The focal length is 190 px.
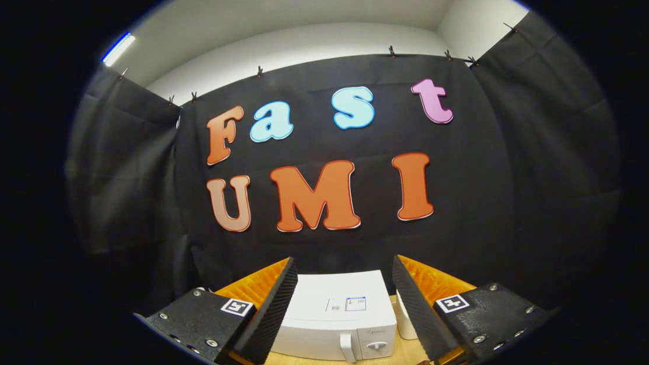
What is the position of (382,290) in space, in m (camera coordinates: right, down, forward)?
(0.126, 0.288, 0.362)

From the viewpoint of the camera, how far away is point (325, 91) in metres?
0.783

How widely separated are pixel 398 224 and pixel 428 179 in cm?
23.3

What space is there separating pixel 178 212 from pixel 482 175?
1574mm

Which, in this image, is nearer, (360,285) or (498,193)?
(360,285)

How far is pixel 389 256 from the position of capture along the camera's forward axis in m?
0.680

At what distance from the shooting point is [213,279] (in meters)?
0.869

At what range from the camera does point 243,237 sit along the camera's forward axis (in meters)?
0.825

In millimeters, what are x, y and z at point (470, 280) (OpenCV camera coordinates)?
(665, 534, 583)

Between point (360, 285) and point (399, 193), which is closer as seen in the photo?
point (360, 285)

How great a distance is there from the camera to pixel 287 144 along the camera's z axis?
0.795 m

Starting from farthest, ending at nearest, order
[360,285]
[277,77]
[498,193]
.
[277,77], [498,193], [360,285]

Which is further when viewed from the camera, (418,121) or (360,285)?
(418,121)

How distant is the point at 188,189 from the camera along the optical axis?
0.908 m

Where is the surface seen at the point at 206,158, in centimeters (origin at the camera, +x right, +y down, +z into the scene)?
(-64.9, -14.4, 90.2)

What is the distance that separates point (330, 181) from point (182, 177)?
2.941 feet

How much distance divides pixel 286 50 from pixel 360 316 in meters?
1.500

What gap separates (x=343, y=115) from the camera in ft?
2.459

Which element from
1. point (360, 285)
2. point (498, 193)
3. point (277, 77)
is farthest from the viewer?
point (277, 77)

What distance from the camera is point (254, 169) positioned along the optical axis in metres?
0.822

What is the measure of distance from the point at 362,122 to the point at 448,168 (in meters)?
0.407

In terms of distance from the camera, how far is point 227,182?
855mm

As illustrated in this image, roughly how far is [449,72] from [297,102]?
0.806 meters
